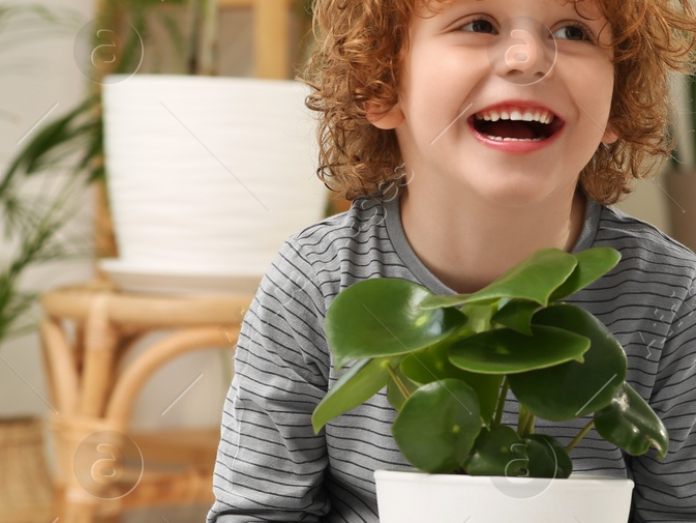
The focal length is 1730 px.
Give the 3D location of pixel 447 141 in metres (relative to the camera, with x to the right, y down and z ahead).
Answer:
(0.05, -0.07, 0.96)

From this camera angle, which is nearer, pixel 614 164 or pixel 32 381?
pixel 614 164

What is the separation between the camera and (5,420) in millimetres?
2312

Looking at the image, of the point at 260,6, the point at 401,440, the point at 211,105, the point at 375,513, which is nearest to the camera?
the point at 401,440

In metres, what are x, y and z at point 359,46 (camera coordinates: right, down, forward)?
(0.01, -0.13, 1.03)

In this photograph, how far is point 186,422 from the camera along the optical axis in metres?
2.87

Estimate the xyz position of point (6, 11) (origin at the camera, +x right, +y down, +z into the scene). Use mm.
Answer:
(-458, -334, 2308)

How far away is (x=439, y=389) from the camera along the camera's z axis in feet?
2.57

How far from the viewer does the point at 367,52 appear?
1.03 meters

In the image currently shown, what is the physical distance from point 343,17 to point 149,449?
1.48m

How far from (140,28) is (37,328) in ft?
1.57

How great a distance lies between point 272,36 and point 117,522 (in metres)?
0.85

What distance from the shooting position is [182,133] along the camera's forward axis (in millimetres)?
1895

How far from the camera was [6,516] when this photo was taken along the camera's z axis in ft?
7.27

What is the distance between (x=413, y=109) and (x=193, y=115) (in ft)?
3.09

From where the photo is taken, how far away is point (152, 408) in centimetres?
284

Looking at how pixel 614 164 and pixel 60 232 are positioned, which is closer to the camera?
pixel 614 164

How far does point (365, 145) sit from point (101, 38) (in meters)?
1.56

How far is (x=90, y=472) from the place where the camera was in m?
1.93

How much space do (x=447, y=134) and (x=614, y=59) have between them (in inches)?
5.5

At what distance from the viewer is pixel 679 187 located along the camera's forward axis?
3.24 meters

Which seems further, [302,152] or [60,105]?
[60,105]

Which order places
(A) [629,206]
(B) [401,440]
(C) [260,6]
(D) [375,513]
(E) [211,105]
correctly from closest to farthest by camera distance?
(B) [401,440] < (D) [375,513] < (E) [211,105] < (C) [260,6] < (A) [629,206]
